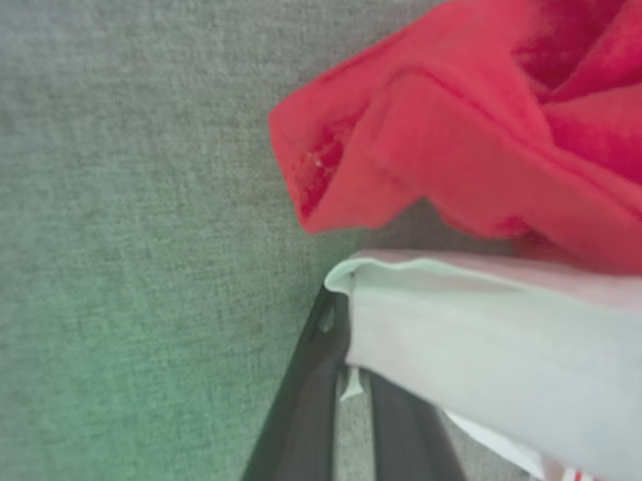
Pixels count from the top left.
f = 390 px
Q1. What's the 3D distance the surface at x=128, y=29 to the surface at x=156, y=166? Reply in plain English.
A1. In the real scene, the surface at x=128, y=29 and the surface at x=156, y=166 are separated by 2.4 centimeters, point to point.

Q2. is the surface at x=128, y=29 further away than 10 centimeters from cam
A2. no

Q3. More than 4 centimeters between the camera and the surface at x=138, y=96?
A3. yes

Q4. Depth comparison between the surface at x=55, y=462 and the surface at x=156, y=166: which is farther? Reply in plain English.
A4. Ranking the surface at x=55, y=462 and the surface at x=156, y=166 by depth, the farther comes out as the surface at x=55, y=462.

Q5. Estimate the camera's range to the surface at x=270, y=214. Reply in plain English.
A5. From the lens, the surface at x=270, y=214 is about 8.1 centimeters away.

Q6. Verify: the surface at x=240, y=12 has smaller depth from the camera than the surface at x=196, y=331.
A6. yes

